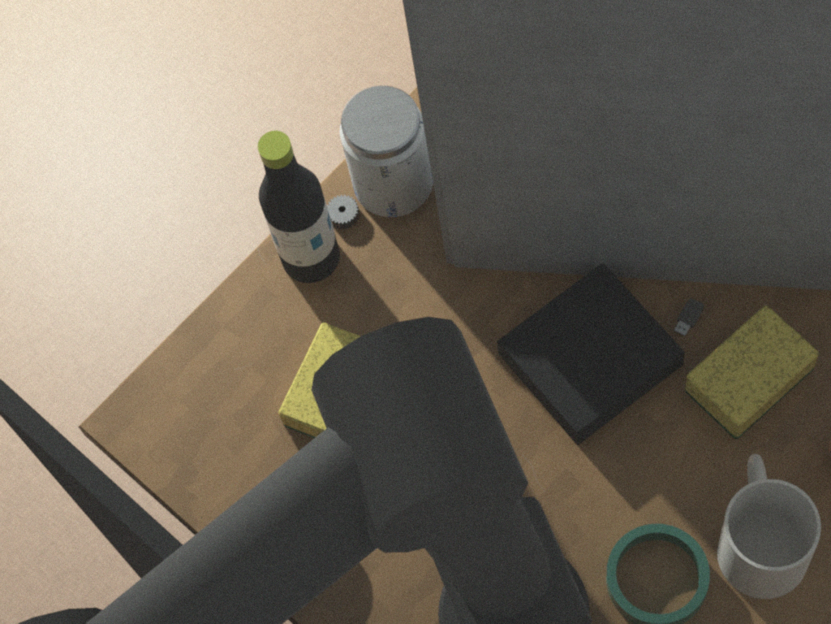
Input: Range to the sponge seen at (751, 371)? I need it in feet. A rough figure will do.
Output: 5 ft
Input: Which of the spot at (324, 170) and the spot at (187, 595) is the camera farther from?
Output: the spot at (324, 170)
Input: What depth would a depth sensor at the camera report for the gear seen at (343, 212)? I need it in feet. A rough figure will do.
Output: 6 ft
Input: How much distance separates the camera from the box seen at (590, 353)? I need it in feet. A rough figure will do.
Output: 6 ft
